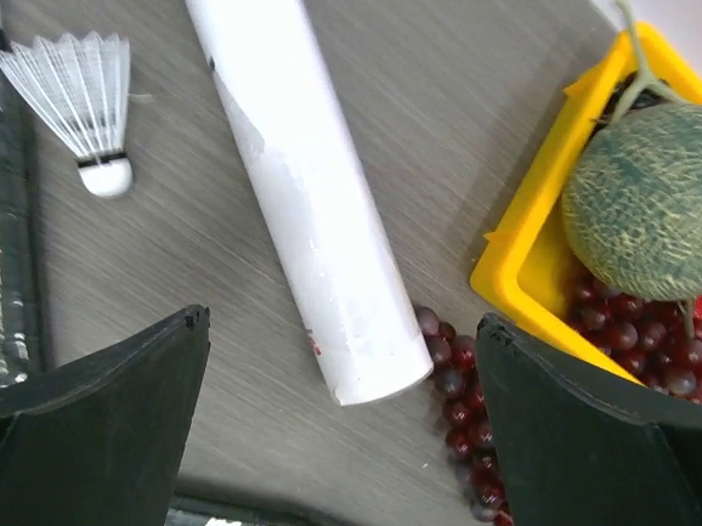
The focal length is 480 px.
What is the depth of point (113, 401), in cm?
9.0
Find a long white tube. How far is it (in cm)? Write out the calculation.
Location: (250, 18)
Edges: (256, 193), (358, 156)
Size in the image = √((358 − 256)² + (193 − 156)²) = 109 px
Actual size ≈ 6.1 cm
Depth = focal length × actual size ÷ size in the image = 480 × 6.1 ÷ 109 = 26.9 cm
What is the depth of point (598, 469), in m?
0.08
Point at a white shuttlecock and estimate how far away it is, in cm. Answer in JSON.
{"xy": [72, 79], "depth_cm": 23.1}
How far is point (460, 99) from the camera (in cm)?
36.4
